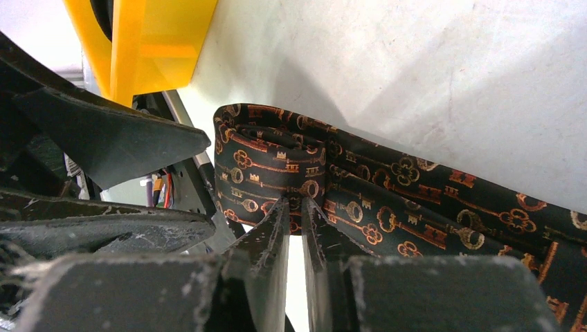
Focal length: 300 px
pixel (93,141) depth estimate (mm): 179
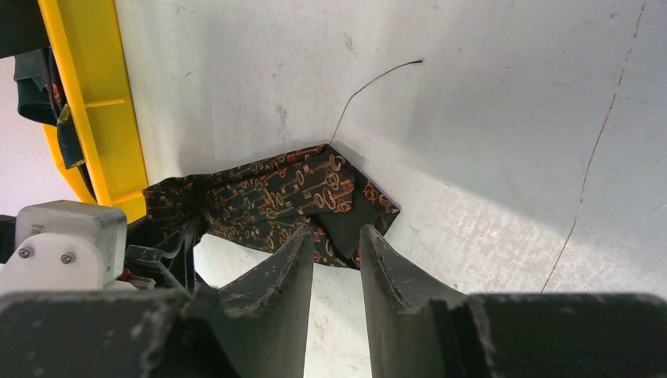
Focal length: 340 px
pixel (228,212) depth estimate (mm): 293
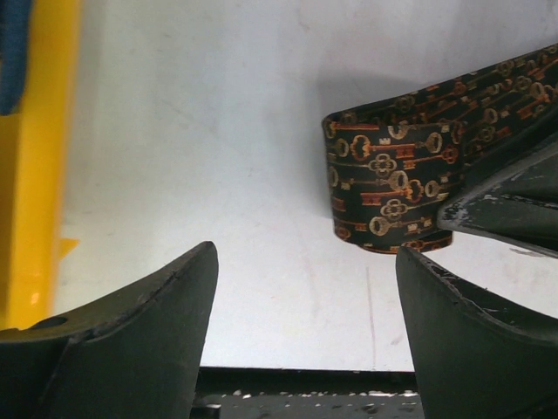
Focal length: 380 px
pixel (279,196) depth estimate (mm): 218
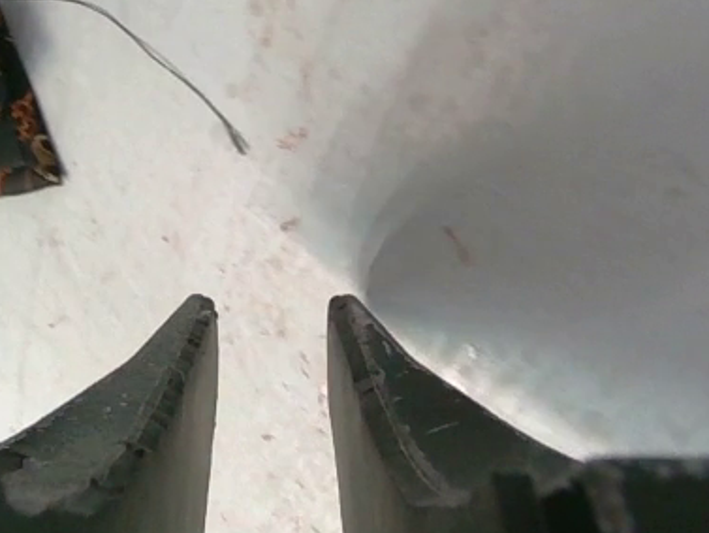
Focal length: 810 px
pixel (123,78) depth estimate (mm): 168
